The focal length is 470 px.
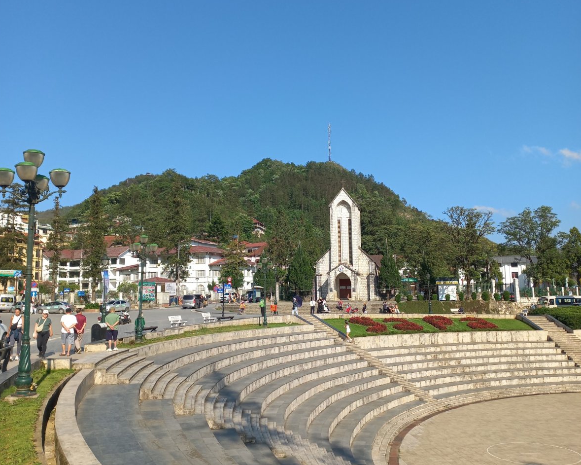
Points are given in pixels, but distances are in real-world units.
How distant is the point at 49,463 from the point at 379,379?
18724 millimetres

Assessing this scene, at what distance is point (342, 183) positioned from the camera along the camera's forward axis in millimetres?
57203

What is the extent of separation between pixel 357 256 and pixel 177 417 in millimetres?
46666

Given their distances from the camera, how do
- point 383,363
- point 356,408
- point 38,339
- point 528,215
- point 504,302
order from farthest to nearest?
1. point 528,215
2. point 504,302
3. point 383,363
4. point 356,408
5. point 38,339

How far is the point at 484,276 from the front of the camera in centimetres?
5713

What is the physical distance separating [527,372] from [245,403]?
2146 centimetres

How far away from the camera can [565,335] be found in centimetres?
3452

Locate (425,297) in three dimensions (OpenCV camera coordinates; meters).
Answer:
(16.10, 7.71, 55.67)

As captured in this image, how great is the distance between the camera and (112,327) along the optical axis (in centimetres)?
1579

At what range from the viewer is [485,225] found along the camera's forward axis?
51611 millimetres

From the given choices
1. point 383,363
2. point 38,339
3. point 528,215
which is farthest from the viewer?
point 528,215

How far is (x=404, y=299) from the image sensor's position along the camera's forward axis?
53.8m

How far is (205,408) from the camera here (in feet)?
39.1

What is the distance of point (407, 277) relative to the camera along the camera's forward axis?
73.1 m

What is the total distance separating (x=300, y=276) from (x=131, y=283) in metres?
22.1

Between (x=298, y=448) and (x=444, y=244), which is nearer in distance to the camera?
(x=298, y=448)

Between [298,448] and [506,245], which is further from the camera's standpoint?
[506,245]

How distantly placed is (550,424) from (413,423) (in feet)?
19.6

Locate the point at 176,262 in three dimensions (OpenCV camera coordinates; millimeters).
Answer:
(-15050, 3966, 61293)

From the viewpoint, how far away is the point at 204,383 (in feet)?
48.0

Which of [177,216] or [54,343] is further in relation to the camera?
[177,216]

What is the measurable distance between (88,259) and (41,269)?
28.7 m

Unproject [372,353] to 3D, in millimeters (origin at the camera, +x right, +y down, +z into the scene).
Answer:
(4759, 7059, 27153)
